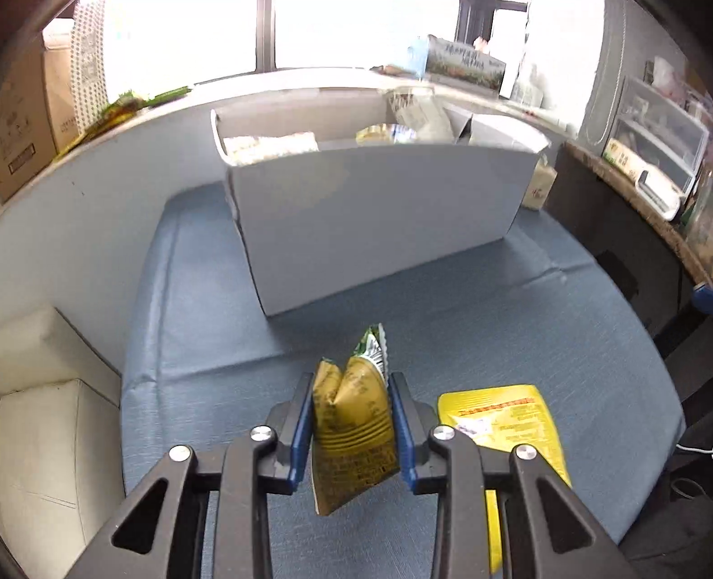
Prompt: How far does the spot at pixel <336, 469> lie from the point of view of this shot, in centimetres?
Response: It's about 9.2 centimetres away.

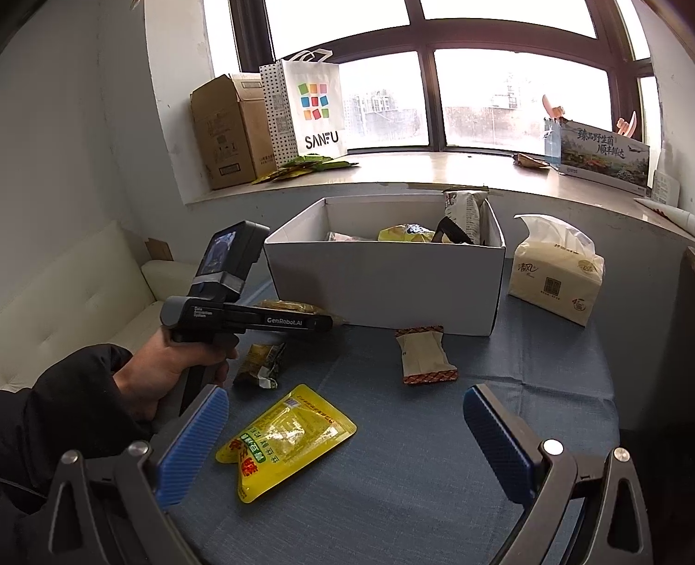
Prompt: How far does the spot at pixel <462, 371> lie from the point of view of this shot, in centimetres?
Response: It's about 28.0 centimetres away.

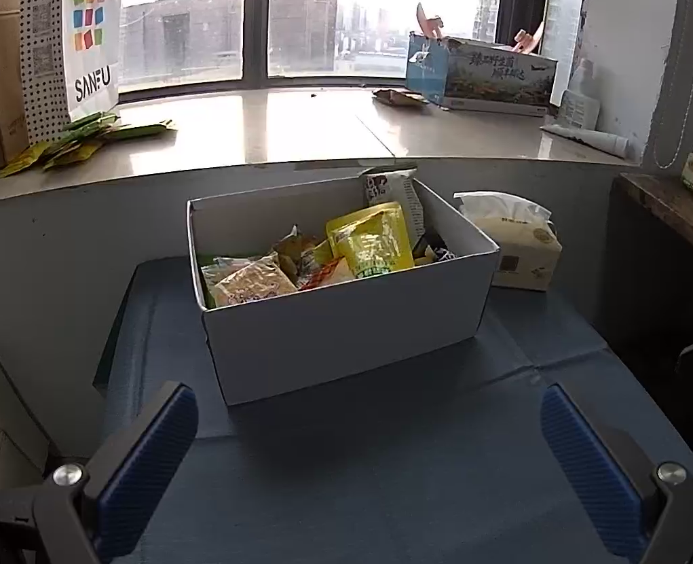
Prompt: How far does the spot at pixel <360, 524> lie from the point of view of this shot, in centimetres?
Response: It's about 29.1 centimetres away.

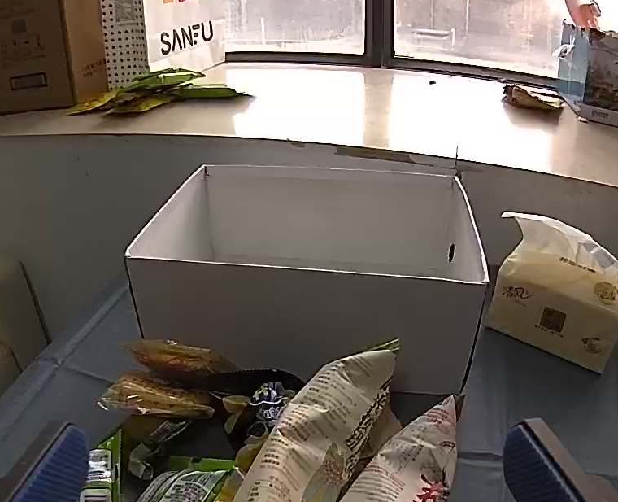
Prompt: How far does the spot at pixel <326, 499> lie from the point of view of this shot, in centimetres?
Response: It's about 27.1 centimetres away.

